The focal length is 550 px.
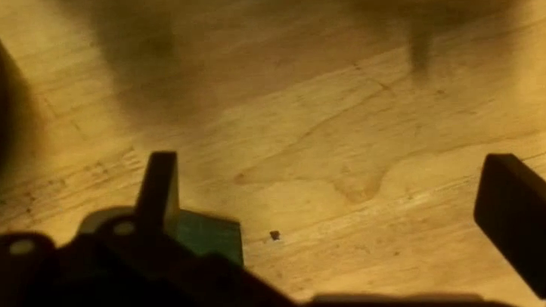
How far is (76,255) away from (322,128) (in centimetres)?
13.4

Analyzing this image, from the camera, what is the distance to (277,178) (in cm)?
23.9

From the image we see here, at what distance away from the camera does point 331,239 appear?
0.861ft

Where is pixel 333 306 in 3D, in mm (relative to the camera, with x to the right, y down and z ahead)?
(10, 26, 96)

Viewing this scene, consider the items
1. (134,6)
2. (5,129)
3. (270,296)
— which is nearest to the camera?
(270,296)

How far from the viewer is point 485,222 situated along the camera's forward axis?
0.16 metres

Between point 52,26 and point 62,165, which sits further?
point 62,165

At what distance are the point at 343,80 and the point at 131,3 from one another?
84 millimetres

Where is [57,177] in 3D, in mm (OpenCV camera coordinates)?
(-90, 10, 226)

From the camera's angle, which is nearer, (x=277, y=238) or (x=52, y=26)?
(x=52, y=26)

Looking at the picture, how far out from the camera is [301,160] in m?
0.23

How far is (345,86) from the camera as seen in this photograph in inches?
8.54

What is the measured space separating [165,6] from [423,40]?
0.10 metres

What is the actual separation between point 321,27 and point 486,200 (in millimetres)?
83

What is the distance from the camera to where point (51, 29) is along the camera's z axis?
190 millimetres

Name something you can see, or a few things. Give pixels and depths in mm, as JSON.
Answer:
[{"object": "block", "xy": [209, 236], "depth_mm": 239}]

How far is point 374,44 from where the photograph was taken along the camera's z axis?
208 mm

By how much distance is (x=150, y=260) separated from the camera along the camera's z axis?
102 mm
